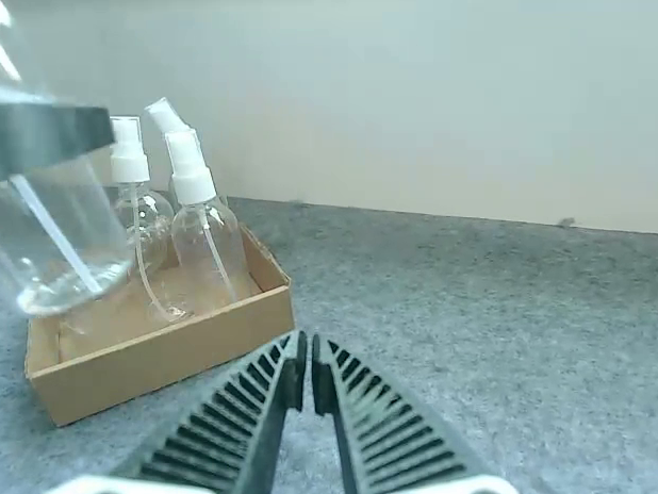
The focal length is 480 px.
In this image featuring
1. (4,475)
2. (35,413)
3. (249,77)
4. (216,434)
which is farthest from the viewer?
(249,77)

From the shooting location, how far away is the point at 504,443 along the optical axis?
24.2 centimetres

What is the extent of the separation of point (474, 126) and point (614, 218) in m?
0.145

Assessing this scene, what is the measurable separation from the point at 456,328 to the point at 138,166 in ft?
0.768

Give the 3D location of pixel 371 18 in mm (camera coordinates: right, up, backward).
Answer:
(36, 193, -408)

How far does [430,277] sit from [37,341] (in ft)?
0.897

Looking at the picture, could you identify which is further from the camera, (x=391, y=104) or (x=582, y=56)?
(x=391, y=104)

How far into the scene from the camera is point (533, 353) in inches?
11.60

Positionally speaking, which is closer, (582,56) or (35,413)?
(35,413)

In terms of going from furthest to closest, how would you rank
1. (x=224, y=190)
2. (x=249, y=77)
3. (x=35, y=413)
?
(x=224, y=190) → (x=249, y=77) → (x=35, y=413)

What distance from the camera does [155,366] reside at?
288mm

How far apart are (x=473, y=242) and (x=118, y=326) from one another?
0.293 m

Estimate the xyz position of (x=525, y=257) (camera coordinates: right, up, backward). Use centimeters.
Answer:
(16.1, -0.8, -39.0)

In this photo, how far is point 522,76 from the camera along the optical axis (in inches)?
15.14

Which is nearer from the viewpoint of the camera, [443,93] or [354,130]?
[443,93]

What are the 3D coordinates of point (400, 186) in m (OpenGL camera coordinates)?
(0.071, 0.059, -0.472)

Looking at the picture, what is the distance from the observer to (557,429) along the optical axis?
9.68 inches

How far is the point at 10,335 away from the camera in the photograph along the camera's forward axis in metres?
0.365

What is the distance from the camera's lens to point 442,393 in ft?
0.900

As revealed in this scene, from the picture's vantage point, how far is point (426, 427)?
0.296 ft

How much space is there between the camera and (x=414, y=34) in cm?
40.1

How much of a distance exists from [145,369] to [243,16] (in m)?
0.332
